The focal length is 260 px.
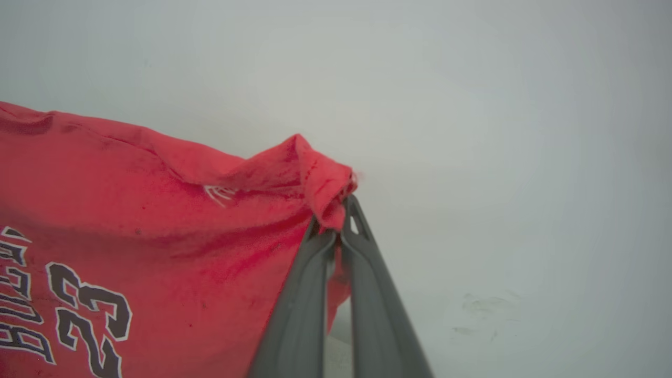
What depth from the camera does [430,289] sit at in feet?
1.608

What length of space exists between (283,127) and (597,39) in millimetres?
411

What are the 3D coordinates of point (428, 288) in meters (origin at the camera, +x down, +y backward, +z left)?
(0.198, -0.490, -0.181)

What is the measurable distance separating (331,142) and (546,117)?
28.6 centimetres

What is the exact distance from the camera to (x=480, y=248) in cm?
42.0

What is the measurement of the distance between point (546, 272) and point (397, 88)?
0.383 metres

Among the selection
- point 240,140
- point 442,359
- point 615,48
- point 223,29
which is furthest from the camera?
point 442,359

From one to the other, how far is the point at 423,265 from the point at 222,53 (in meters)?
0.485

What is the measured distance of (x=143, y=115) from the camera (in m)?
0.476

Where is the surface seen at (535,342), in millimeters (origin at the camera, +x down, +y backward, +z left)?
(308, -484, -397)

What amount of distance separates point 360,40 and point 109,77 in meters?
0.465

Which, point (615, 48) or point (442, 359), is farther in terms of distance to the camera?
point (442, 359)

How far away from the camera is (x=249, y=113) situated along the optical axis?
1.366 feet

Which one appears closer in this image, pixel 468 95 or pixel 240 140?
pixel 468 95

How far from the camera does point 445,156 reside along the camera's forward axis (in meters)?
0.369

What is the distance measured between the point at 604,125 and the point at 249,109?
484mm

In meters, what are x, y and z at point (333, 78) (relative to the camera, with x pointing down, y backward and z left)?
(-0.150, -0.360, 0.001)

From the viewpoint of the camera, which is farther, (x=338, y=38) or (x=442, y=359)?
(x=442, y=359)

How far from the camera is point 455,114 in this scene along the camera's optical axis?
0.341 m

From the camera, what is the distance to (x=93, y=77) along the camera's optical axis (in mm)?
468

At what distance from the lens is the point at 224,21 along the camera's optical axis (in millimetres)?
361

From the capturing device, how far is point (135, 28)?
0.400 meters

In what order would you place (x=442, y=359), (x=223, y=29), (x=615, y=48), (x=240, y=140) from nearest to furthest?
(x=615, y=48), (x=223, y=29), (x=240, y=140), (x=442, y=359)
